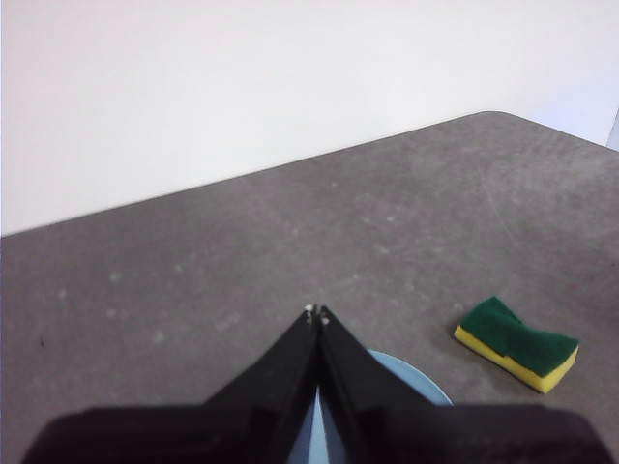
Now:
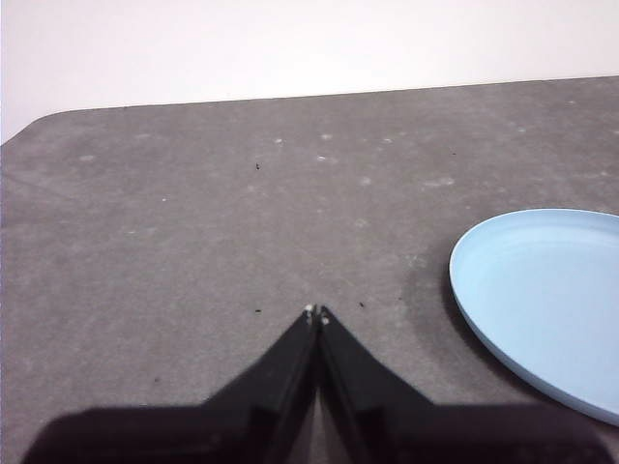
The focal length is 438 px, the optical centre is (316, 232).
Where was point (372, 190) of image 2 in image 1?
[166, 350]
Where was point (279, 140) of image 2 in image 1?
[64, 294]
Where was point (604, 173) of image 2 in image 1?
[355, 276]
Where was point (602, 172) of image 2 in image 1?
[354, 275]
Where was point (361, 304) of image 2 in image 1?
out of view
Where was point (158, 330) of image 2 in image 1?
out of view
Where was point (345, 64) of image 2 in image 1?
[125, 178]
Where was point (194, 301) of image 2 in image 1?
out of view
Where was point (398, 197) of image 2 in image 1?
[191, 353]
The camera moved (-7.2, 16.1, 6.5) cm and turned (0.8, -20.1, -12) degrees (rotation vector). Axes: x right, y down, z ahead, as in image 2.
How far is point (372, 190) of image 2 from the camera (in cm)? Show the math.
Same point in image 1: (166, 350)
Lens distortion: small
With the camera's turn undone = (166, 350) rotated by (-0.8, 20.1, 12) degrees = (304, 333)
Disparity in y = 333 - 190 = 143 px
Pixels from centre = 333 - 232 = 101 px
Depth = (focal length × move down - pixels from centre × move ahead) / disparity = (438 × 16.1 - 101 × 6.5) / 143 = (7051.8 - 656.5) / 143 = 6395.3 / 143 = 44.7 cm
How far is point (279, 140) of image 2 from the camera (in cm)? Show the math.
Same point in image 1: (64, 294)
Lens distortion: small
With the camera's turn undone = (64, 294) rotated by (-0.8, 20.1, 12) degrees = (232, 260)
Disparity in y = 260 - 140 = 120 px
Pixels from centre = 260 - 232 = 28 px
Depth = (focal length × move down - pixels from centre × move ahead) / disparity = (438 × 16.1 - 28 × 6.5) / 120 = (7051.8 - 182) / 120 = 6869.8 / 120 = 57.2 cm
